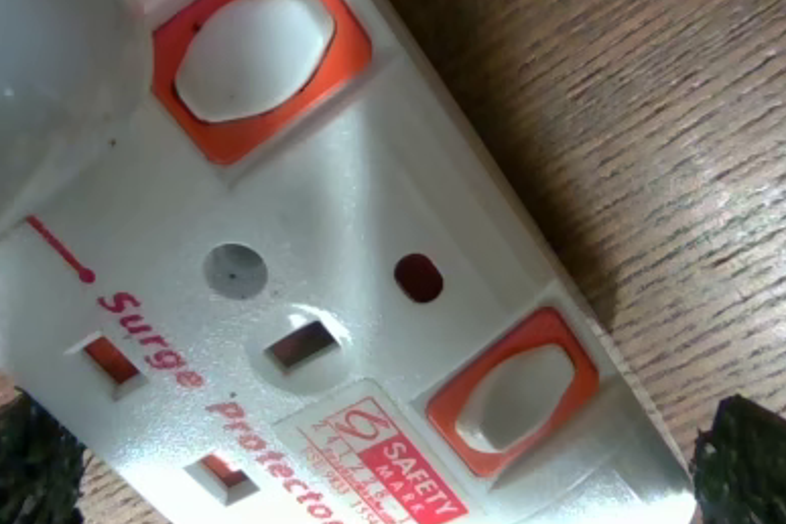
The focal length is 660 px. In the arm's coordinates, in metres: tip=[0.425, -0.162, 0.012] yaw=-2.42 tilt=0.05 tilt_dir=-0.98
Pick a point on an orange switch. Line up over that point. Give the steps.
Orange switch: at (529, 384)
Going straight down, the gripper lands at: (396, 425)
Offset right in the picture ≈ 0.018 m
Offset up in the picture ≈ 0.011 m
Picture right, in the arm's axes = (cos(yaw), sin(yaw)) = (cos(-2.42), sin(-2.42)) = (-0.751, -0.661)
Picture up, in the arm's axes = (-sin(yaw), cos(yaw)) = (0.661, -0.751)
Move = offset right * picture right + offset up * picture up = 0.018 * (-0.751, -0.661) + 0.011 * (0.661, -0.751) = (-0.006, -0.020) m
Goal = tip + move = (0.425, -0.162) + (-0.006, -0.020) = (0.419, -0.182) m
Distance to move = sqrt((-0.006)^2 + (-0.020)^2) = 0.021 m
Lined up to begin with (within 0.02 m)? 0.021 >= 0.02, so no
